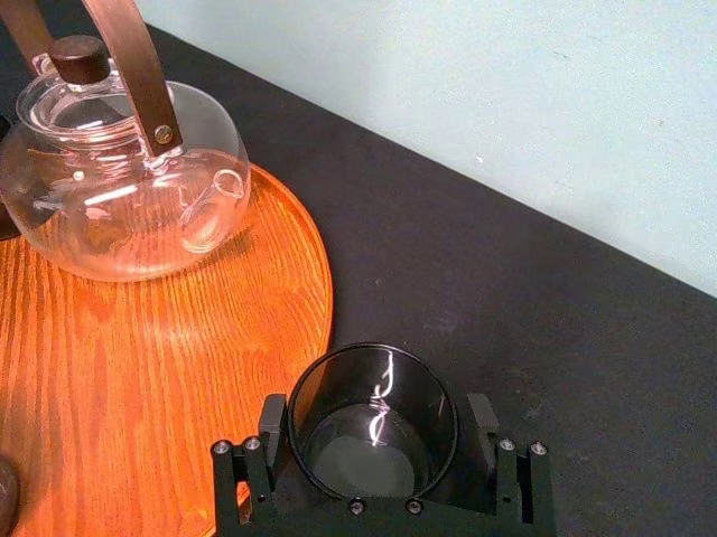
What's the range from the camera to point [625, 480]? Tell me briefly. Point [625, 480] sits about 8.2 inches away.
What's the range from the camera to point [586, 358]? Tell me briefly. Point [586, 358] sits about 9.9 inches away.
What's the range from the camera to point [668, 308]? Tell me briefly. Point [668, 308] sits about 10.8 inches away.
What's the range from the camera to point [402, 291]? Tell me briefly. Point [402, 291] sits about 11.0 inches away.
